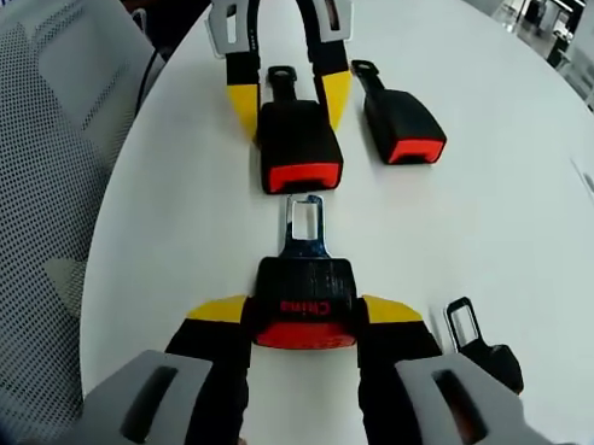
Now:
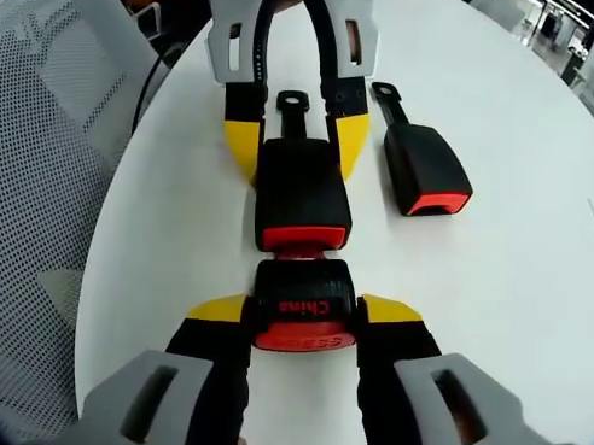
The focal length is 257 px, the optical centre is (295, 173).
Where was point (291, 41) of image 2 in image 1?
[275, 26]
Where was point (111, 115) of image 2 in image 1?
[115, 102]
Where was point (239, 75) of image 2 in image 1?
[237, 46]
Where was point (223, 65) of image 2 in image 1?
[223, 39]
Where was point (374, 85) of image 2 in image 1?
[353, 61]
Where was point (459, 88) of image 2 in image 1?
[435, 63]
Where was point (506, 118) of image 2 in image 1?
[483, 88]
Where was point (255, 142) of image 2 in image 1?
[254, 103]
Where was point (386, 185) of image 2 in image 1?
[368, 139]
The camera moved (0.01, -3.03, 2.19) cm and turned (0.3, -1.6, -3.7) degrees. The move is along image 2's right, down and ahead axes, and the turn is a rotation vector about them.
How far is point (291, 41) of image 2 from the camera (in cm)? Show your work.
In image 1: (275, 26)
Lens distortion: too large to triangulate
Estimated depth ~ 32.4 cm
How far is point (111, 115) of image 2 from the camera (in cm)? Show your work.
In image 1: (115, 102)
Lens distortion: too large to triangulate
Estimated depth ~ 20.6 cm
